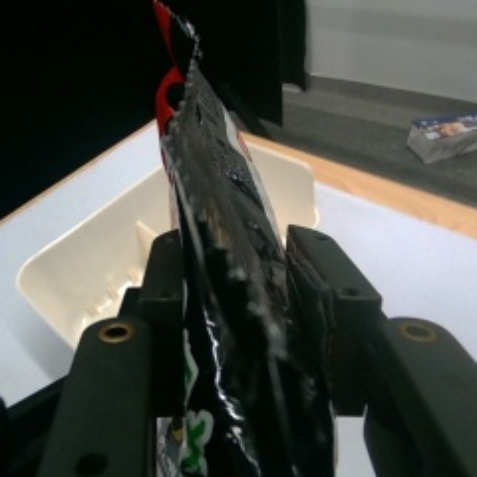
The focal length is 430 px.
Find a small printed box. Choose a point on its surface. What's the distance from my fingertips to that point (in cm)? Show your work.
Where the fingertips would meet: at (236, 263), depth: about 11.2 cm
Small printed box: at (444, 136), depth: about 138.9 cm
Ahead = object depth - fingertip depth = 138.9 - 11.2 = 127.7 cm
Right of the fingertips: about 77.4 cm
Down from the fingertips: about -33.6 cm
Total distance = sqrt(ahead^2 + right^2 + down^2) = sqrt(127.7^2 + 77.4^2 + (-33.6)^2) = 153.1 cm
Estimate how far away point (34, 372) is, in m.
0.38
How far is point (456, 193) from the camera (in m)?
1.33
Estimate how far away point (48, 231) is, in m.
0.52
